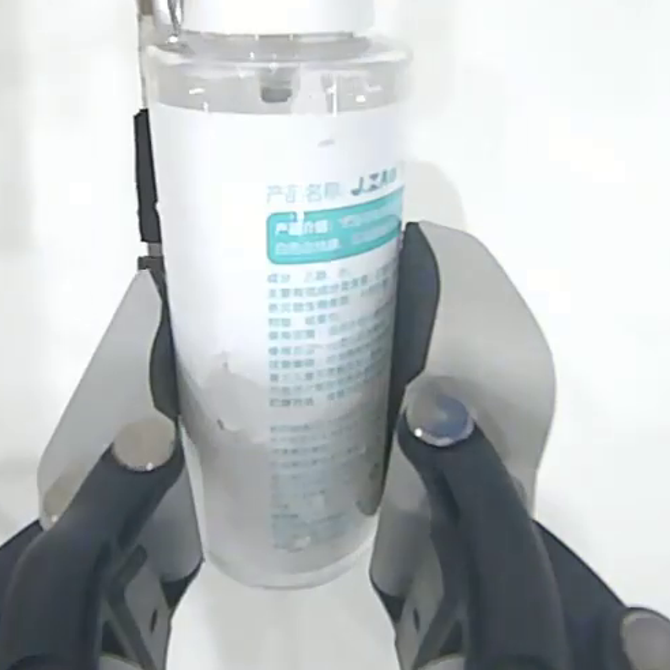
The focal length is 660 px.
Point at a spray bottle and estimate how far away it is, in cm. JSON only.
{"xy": [273, 90], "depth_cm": 8.0}
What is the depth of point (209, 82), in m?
0.08
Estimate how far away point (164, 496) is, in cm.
8.1
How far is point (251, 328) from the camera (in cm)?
9.2
